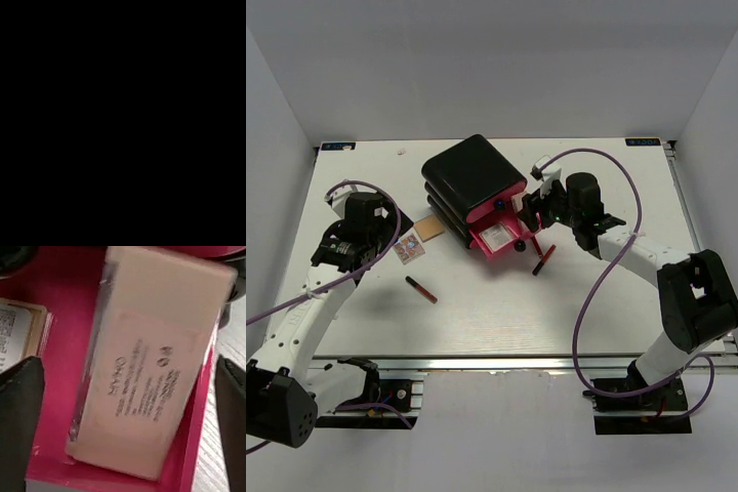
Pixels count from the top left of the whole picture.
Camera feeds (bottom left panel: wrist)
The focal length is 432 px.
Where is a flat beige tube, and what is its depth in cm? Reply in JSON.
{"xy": [146, 369], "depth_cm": 17.4}
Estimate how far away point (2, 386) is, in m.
0.113
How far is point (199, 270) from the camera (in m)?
0.158
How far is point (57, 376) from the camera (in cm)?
21.2
